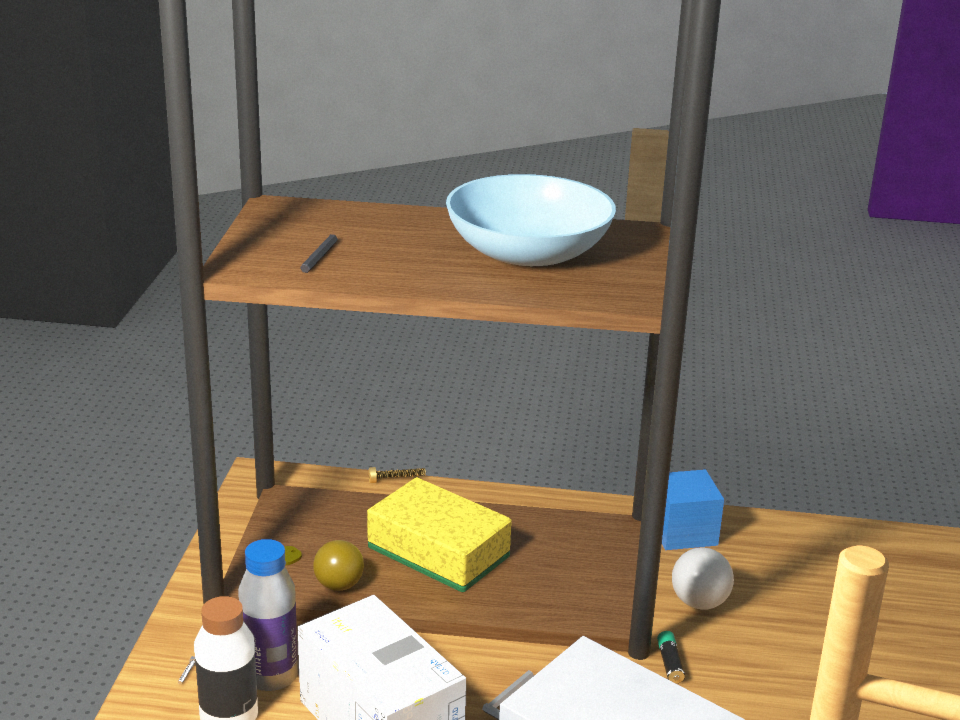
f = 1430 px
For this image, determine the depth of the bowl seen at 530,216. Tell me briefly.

Somewhere near 1.17 m.

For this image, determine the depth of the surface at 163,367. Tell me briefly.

Somewhere near 3.38 m.

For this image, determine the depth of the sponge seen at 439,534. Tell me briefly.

Somewhere near 1.23 m.

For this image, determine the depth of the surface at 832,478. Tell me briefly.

Somewhere near 3.04 m.

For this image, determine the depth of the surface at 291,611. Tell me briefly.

Somewhere near 1.11 m.

